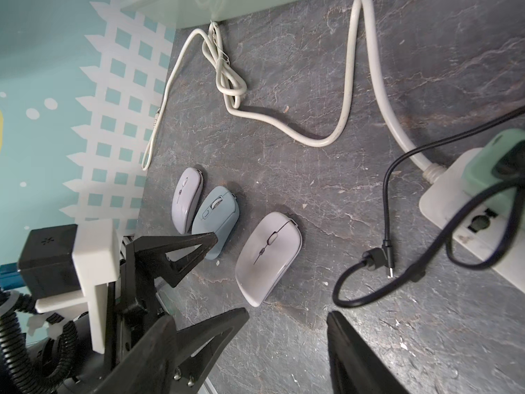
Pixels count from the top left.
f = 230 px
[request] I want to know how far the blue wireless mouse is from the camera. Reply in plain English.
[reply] 31.8 cm from the camera.
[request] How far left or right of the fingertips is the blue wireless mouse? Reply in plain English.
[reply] 4.4 cm to the left.
